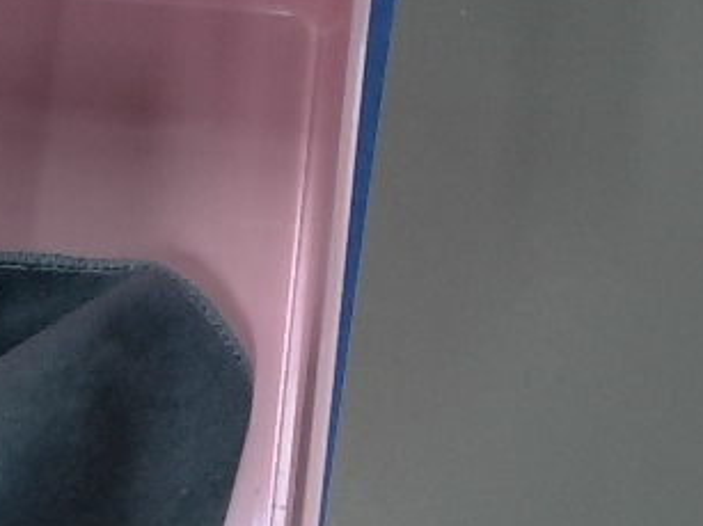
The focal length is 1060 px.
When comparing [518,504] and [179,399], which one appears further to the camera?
[518,504]

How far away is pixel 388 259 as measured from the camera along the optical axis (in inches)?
14.39

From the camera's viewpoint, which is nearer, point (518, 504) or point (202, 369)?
point (202, 369)

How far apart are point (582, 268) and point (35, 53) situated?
0.655ft

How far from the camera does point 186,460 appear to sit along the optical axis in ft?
1.14

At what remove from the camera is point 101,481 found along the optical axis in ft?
1.07

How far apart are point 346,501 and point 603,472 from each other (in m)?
0.09

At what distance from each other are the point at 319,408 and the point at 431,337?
4.16 inches

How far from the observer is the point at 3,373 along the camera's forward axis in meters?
0.32

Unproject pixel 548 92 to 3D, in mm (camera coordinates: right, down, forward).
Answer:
(66, -57, 367)

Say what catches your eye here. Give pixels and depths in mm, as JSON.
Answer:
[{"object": "cloth", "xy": [65, 524], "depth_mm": 312}]

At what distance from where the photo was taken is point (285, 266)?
36.3 cm

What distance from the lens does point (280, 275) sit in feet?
1.19

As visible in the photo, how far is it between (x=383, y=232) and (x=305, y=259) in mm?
29

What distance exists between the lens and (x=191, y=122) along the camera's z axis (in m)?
0.36

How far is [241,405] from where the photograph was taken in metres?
0.35

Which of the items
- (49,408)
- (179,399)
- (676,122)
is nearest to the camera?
(49,408)

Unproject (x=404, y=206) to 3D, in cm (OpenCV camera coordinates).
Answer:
(1.8, -1.9, 36.5)
